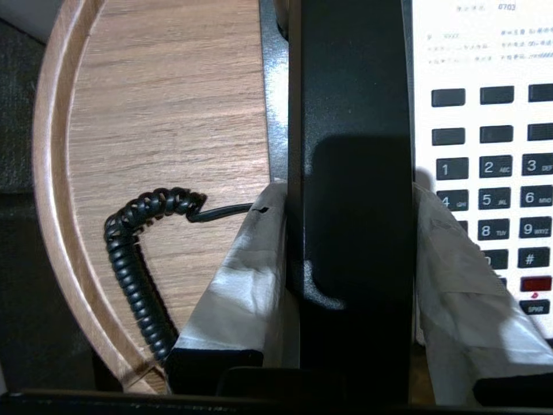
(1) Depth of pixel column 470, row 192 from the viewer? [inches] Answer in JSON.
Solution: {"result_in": 6.4}
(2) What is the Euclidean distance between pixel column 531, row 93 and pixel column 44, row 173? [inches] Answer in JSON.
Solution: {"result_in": 10.3}
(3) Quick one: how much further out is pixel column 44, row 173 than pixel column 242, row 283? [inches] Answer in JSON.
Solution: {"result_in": 6.1}
